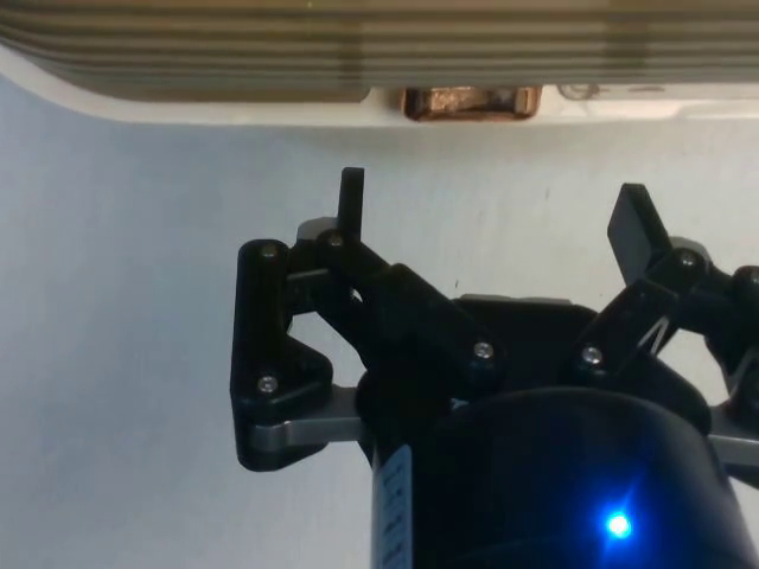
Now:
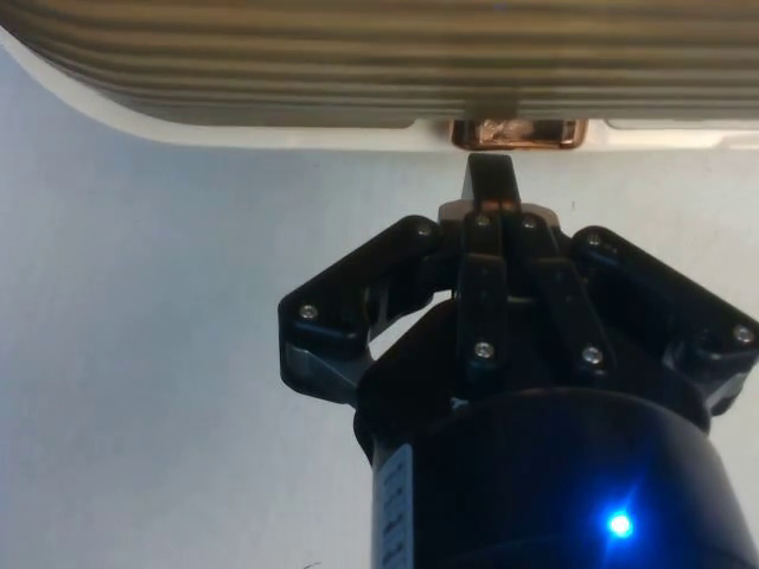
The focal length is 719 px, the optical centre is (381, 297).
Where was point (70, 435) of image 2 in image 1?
[33, 446]
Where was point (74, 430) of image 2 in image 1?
[36, 441]
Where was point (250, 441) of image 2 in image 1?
[221, 449]
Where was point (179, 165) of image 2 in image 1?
[139, 159]
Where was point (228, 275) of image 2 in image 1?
[192, 274]
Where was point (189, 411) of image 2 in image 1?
[156, 418]
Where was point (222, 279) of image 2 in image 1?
[186, 278]
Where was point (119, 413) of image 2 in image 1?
[83, 421]
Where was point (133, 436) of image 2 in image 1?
[98, 446]
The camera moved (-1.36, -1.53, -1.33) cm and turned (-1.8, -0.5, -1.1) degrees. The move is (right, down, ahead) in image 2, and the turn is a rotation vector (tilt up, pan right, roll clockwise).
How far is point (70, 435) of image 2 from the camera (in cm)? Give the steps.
Match in image 1: (33, 446)
Lens distortion: small
Corrected for the turn = (33, 446) rotated by (1.8, 0.5, 1.1) degrees = (40, 415)
Shift in x = 40 - 70 = -30 px
Pixels from centre = 40 - 381 = -341 px
Depth = (focal length * move right - pixels from centre * move ahead) / shift = (719 * (-1.36) - (-341) * (-1.33)) / (-30) = (-977.84 - 453.53) / (-30) = -1431.37 / (-30) = 47.7 cm
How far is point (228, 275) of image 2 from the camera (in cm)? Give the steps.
Match in image 1: (192, 274)
Lens distortion: small
Corrected for the turn = (192, 274) rotated by (1.8, 0.5, 1.1) degrees = (199, 248)
Shift in x = 199 - 228 = -29 px
Pixels from centre = 199 - 381 = -182 px
Depth = (focal length * move right - pixels from centre * move ahead) / shift = (719 * (-1.36) - (-182) * (-1.33)) / (-29) = (-977.84 - 242.06) / (-29) = -1219.9 / (-29) = 42.1 cm
